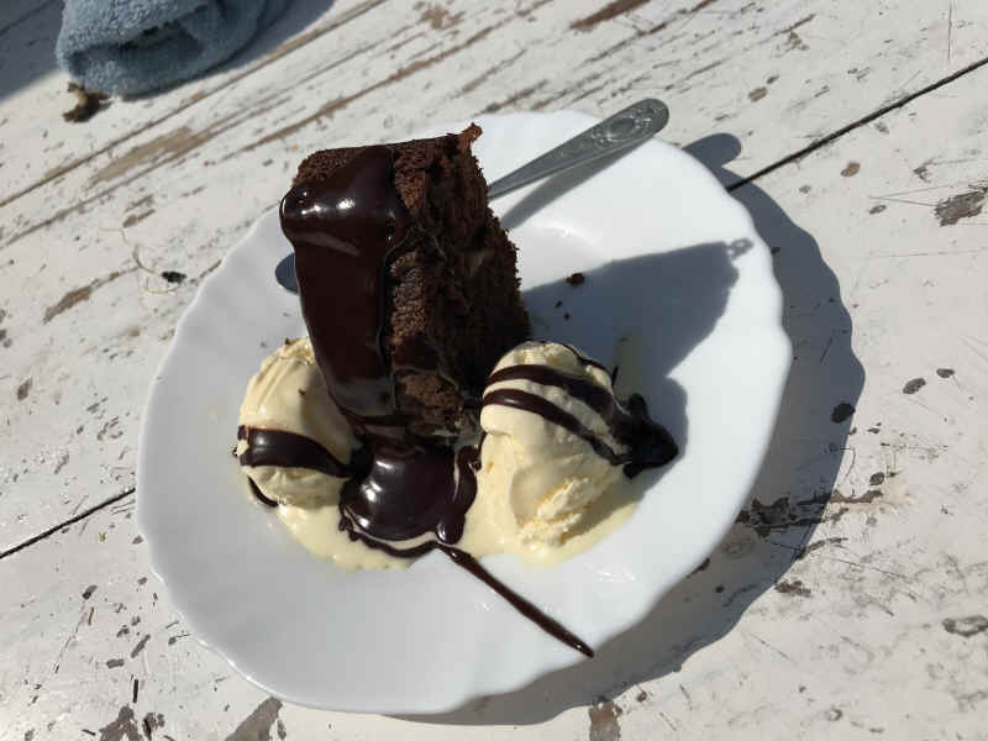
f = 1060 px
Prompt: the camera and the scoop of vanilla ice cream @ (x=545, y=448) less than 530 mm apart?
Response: yes

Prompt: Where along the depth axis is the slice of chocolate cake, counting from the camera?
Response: The range from the camera to the slice of chocolate cake is 293 mm.

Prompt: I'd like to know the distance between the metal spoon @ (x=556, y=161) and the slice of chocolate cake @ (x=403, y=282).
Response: The distance from the metal spoon @ (x=556, y=161) to the slice of chocolate cake @ (x=403, y=282) is 98 mm.

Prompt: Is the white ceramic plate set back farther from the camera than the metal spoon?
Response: no

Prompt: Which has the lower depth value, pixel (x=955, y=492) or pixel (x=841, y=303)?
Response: In the depth comparison of pixel (x=955, y=492) and pixel (x=841, y=303), the closer one is pixel (x=955, y=492).

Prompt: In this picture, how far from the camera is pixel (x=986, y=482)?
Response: The camera is separated from pixel (x=986, y=482) by 269 mm.

